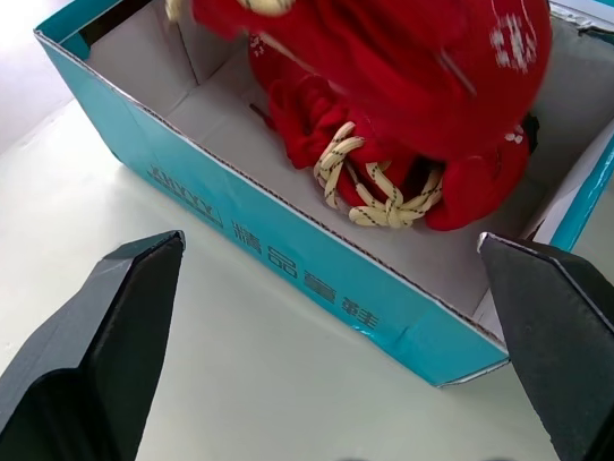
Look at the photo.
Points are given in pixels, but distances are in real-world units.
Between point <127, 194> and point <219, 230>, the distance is 6.1 cm.
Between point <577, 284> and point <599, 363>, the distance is 1.3 cm.
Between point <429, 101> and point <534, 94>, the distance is 3.7 cm.
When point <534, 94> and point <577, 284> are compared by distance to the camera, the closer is point <577, 284>.
